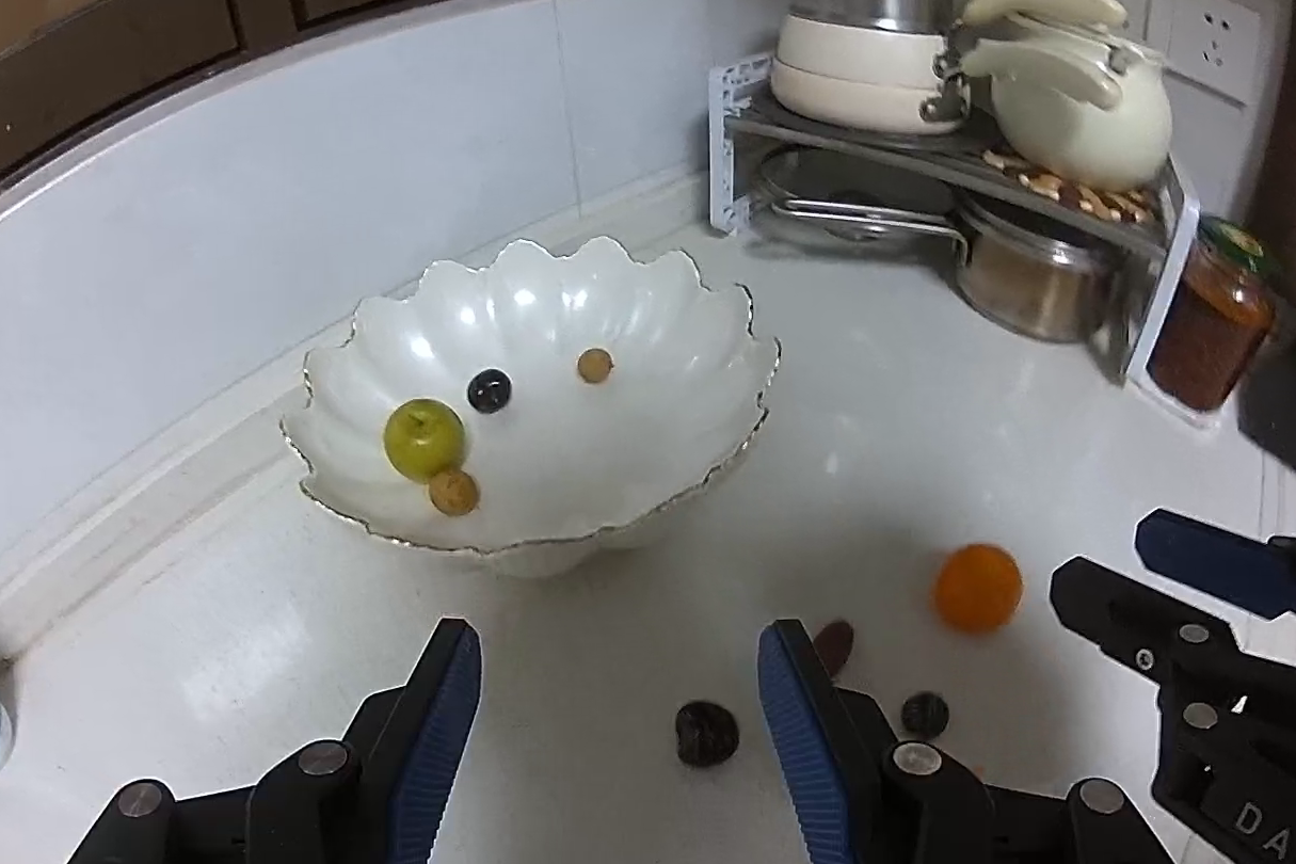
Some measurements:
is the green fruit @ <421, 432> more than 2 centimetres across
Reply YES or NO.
YES.
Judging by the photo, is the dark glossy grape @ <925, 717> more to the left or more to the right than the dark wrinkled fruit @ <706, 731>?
right
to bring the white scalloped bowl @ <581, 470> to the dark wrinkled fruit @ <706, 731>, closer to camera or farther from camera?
closer
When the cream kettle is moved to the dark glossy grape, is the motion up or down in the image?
down
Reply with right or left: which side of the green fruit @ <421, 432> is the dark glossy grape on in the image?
right
